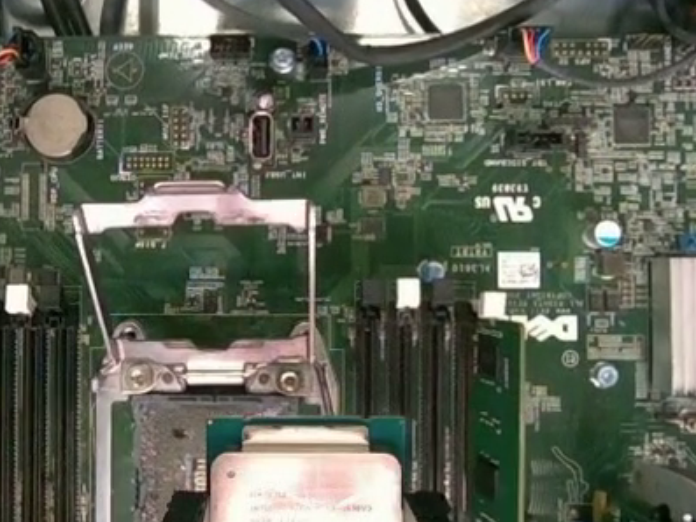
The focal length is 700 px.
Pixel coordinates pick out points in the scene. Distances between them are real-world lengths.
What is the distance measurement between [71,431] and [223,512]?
0.084m

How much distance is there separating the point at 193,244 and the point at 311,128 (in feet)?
0.169

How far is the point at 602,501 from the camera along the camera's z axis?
0.215 m

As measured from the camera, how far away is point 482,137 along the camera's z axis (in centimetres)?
22.5

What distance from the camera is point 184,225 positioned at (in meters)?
0.216

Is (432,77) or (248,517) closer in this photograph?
(248,517)

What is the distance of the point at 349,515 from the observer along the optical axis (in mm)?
150

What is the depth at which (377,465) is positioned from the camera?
0.154 metres

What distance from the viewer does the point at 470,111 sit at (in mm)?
224

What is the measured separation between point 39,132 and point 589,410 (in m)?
0.192

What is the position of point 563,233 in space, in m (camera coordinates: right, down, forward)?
(0.067, -0.009, 0.226)

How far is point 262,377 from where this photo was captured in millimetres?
212

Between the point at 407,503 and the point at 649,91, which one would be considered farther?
the point at 649,91

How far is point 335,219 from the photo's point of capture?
8.66 inches

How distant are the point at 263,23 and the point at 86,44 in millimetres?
58

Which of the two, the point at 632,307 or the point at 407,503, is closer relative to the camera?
the point at 407,503

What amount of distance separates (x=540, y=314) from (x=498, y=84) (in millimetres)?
73

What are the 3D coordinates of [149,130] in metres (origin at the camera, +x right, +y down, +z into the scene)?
(-0.063, -0.042, 0.215)

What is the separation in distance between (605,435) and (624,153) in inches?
3.47

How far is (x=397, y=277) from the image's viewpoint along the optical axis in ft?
0.725

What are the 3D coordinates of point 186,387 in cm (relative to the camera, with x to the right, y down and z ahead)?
(-5.0, 3.9, 21.1)
